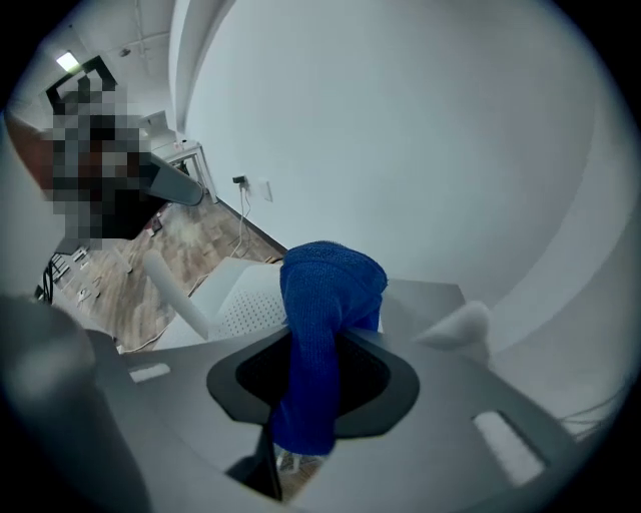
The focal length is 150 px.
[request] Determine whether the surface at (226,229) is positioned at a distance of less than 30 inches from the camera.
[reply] no
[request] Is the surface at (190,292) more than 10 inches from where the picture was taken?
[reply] yes
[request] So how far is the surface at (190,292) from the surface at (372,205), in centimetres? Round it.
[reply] about 92 centimetres
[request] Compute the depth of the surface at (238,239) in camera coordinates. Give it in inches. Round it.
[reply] about 38 inches
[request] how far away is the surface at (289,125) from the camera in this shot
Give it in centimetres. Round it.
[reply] about 35 centimetres
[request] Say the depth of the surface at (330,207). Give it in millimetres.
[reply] about 411 millimetres
